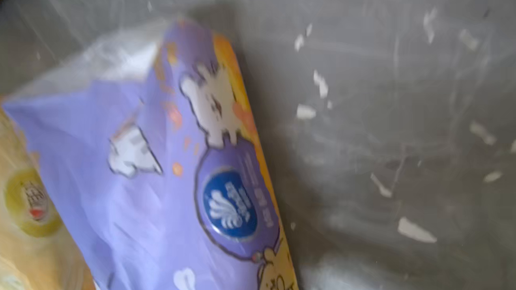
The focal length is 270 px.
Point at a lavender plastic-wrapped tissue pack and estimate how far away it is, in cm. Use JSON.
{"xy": [147, 155], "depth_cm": 10.7}
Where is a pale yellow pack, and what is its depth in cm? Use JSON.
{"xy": [5, 252], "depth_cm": 14.8}
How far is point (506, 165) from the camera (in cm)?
10.1
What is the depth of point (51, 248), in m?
0.154
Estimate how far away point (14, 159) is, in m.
0.147
